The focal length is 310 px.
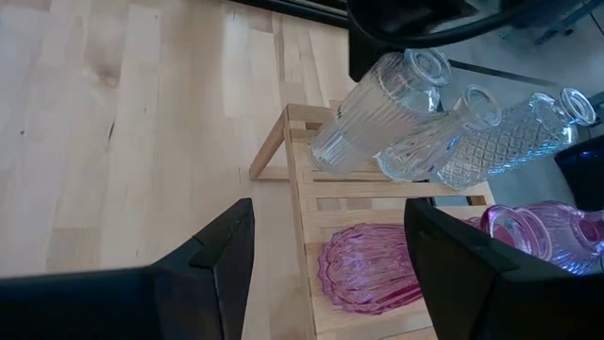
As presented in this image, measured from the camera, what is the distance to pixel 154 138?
410mm

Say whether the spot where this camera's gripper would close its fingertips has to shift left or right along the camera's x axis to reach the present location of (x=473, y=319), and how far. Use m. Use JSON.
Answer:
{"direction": "right", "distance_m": 0.028}

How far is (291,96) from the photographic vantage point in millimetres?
526

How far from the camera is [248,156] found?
1.489ft

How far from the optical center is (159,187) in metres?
0.389

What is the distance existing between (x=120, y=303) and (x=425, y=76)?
189 mm

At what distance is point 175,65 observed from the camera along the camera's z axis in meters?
0.463

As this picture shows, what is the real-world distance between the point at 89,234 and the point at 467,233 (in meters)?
0.390

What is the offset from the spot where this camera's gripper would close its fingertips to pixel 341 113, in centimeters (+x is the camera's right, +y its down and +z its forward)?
(2.1, -6.1, 13.1)

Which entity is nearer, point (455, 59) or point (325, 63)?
point (325, 63)

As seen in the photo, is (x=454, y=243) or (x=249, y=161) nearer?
(x=454, y=243)

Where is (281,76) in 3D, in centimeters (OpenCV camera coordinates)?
(-3.4, -16.0, 53.5)

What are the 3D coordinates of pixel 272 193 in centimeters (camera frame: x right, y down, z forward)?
(-4.2, 3.6, 44.6)

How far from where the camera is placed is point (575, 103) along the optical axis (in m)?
0.254

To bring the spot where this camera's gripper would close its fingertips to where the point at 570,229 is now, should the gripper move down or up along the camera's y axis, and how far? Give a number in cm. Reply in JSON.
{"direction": "down", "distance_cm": 2.8}

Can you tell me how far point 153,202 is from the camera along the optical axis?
0.380 m

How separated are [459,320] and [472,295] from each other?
0.034 feet

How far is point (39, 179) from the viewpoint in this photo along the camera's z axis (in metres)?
0.343

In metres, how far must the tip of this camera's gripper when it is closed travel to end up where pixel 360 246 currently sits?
0.145

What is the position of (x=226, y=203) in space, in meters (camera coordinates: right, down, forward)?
(-0.100, 0.047, 0.414)

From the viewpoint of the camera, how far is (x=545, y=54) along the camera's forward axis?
9.878 ft

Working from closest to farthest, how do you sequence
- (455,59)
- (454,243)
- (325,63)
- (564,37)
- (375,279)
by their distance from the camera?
(454,243)
(375,279)
(325,63)
(455,59)
(564,37)

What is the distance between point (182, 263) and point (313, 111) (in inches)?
10.31

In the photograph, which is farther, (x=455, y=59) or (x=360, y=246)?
(x=455, y=59)

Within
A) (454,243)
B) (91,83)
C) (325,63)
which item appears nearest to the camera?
(454,243)

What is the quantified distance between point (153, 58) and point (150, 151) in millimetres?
153

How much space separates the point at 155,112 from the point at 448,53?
8.272ft
